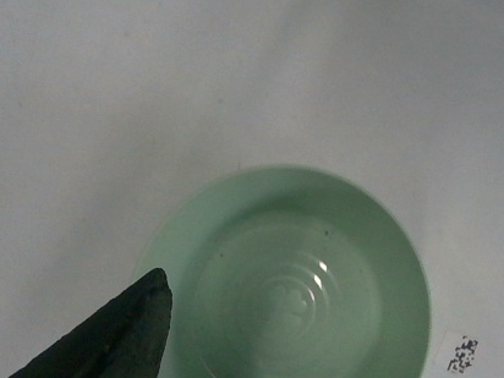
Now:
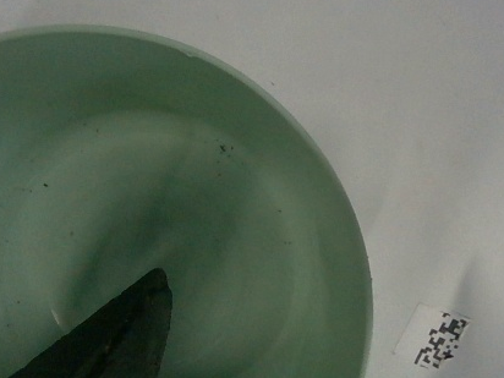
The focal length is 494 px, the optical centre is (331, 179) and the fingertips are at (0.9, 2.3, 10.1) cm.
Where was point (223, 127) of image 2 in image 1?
[329, 219]
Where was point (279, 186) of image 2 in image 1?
[363, 253]
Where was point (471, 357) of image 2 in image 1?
[482, 366]
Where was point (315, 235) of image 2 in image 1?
[387, 281]
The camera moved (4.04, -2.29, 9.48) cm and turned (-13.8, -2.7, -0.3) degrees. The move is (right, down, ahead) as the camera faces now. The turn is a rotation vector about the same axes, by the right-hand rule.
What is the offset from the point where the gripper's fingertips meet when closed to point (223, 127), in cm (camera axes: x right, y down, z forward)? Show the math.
Same point in image 1: (329, 219)
Lens distortion: small
Without the rotation = (329, 219) rotated by (13.8, 2.7, 0.3) degrees = (353, 99)
Parallax in x = 353 - 223 = 130 px
Pixels from centre = 353 - 331 = 22 px
Depth = (focal length * move right - pixels from centre * move ahead) / parallax = (494 * 4.04 - 22 * 9.48) / 130 = (1995.76 - 208.56) / 130 = 1787.2 / 130 = 13.7 cm
Right of the camera = (x - centre x) * depth / focal length = (223 - 331) * 13.7 / 494 = -3.0 cm
Down from the camera = (y - centre y) * depth / focal length = (127 - 179) * 13.7 / 494 = -1.4 cm
Offset = (right, down, depth) - fingertips = (-3.0, -1.4, 13.7) - (0.9, 2.3, 10.1) = (-3.9, -3.7, 3.6) cm
Between the fingers? no
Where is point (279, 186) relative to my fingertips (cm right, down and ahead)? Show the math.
Same point in image 1: (363, 253)
Lens distortion: small
Without the rotation = (363, 253) rotated by (13.8, 2.7, 0.3) degrees = (386, 134)
Parallax in x = 386 - 279 = 107 px
Pixels from centre = 386 - 331 = 55 px
Depth = (focal length * move right - pixels from centre * move ahead) / parallax = (494 * 4.04 - 55 * 9.48) / 107 = (1995.76 - 521.4) / 107 = 1474.36 / 107 = 13.8 cm
Right of the camera = (x - centre x) * depth / focal length = (279 - 331) * 13.8 / 494 = -1.5 cm
Down from the camera = (y - centre y) * depth / focal length = (186 - 179) * 13.8 / 494 = 0.2 cm
Offset = (right, down, depth) - fingertips = (-1.5, 0.2, 13.8) - (0.9, 2.3, 10.1) = (-2.4, -2.1, 3.7) cm
Between the fingers? no
